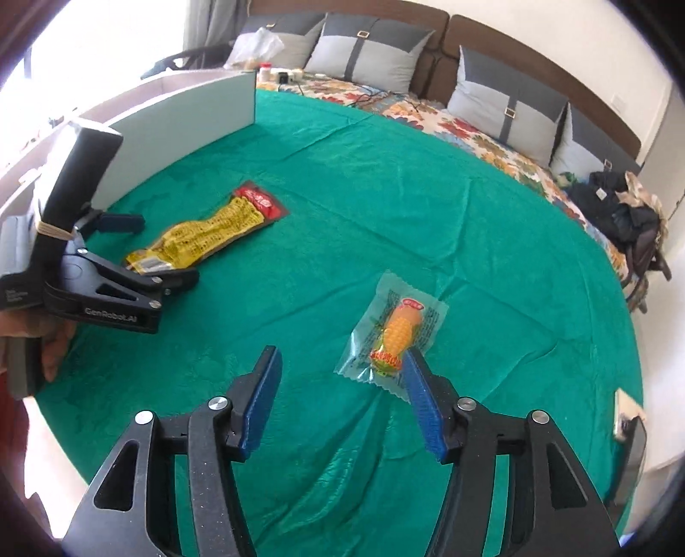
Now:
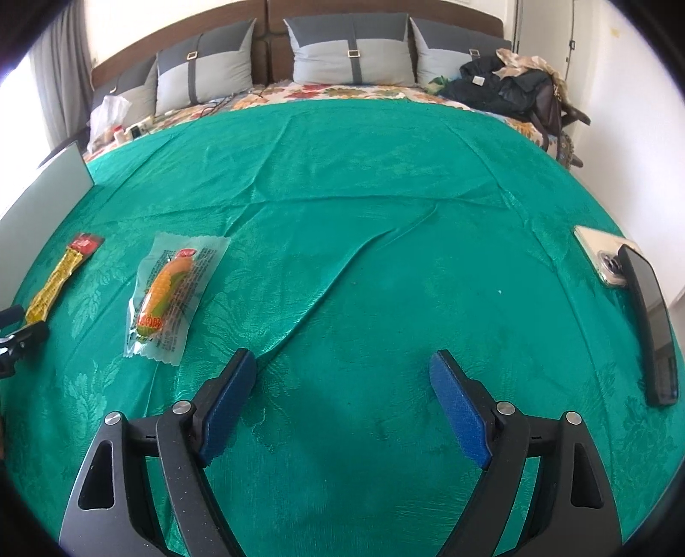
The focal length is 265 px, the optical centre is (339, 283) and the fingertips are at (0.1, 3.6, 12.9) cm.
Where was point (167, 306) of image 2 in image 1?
[406, 352]
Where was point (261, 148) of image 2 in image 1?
[451, 206]
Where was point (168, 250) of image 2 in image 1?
[393, 291]
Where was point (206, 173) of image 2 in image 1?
[405, 205]
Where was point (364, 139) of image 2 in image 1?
[525, 246]
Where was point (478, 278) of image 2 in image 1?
[560, 407]
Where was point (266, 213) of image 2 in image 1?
[466, 293]
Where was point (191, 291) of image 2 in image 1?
[422, 345]
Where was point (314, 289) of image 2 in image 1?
[490, 381]
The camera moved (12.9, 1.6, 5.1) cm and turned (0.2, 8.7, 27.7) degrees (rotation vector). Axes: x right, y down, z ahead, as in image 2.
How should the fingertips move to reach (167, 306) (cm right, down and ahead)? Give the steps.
Same point in image 1: (406, 352)
Lens distortion: too large to triangulate
Estimated depth ~ 12.2 cm
Right of the camera ~ -9.3 cm
Down from the camera ~ 1.2 cm
Offset = (right, down, depth) - fingertips = (-9.3, 1.2, 12.2) - (0.1, 3.6, 12.9) = (-9.4, -2.4, -0.7) cm
Between the fingers? no
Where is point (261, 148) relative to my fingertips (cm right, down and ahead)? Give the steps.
Same point in image 1: (451, 206)
Lens distortion: too large to triangulate
Estimated depth ~ 27.2 cm
Right of the camera ~ -9.1 cm
Down from the camera ~ -15.8 cm
Offset = (right, down, depth) - fingertips = (-9.1, -15.8, 27.2) - (0.1, 3.6, 12.9) = (-9.2, -19.4, 14.3) cm
Between the fingers? no
